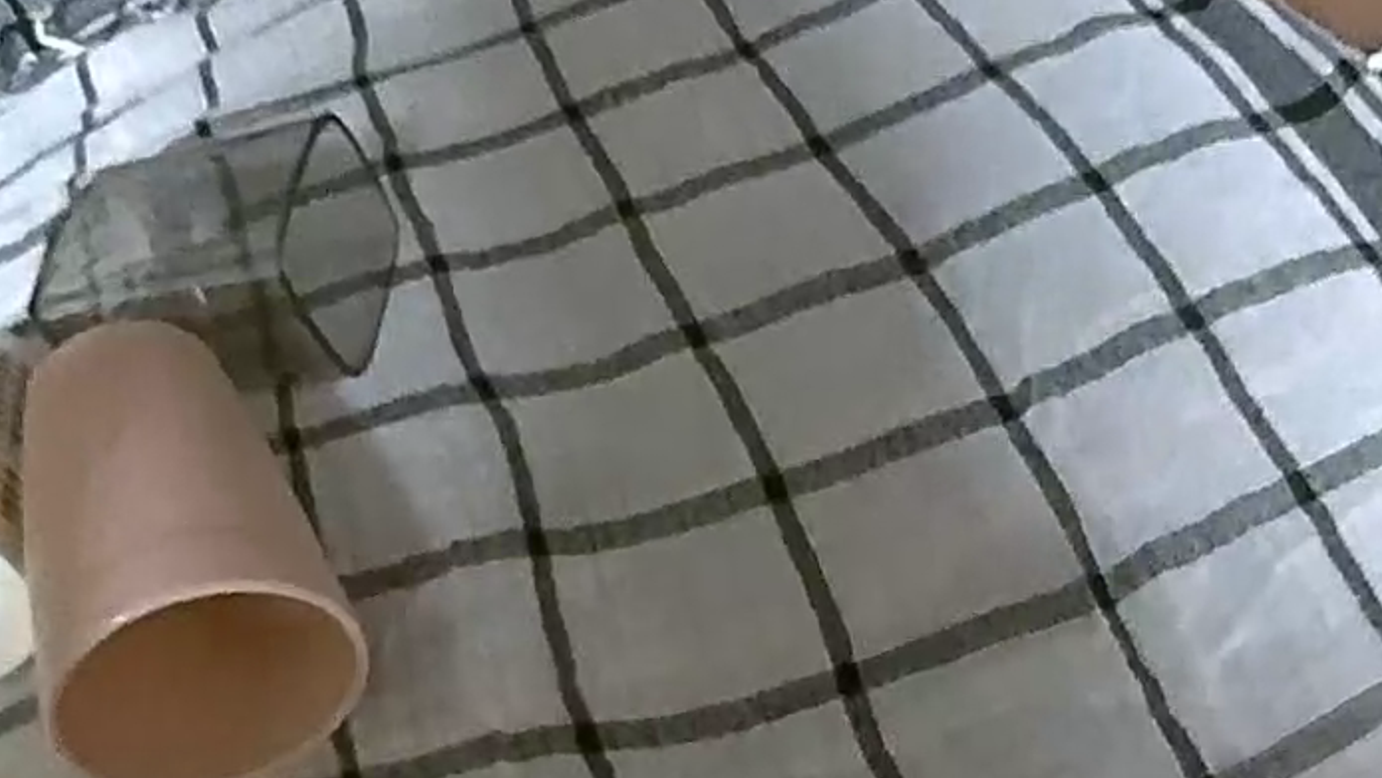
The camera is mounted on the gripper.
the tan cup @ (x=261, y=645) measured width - 6.3 centimetres.
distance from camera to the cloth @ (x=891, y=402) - 28.9 centimetres.
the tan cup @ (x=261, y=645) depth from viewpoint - 28.8 centimetres.
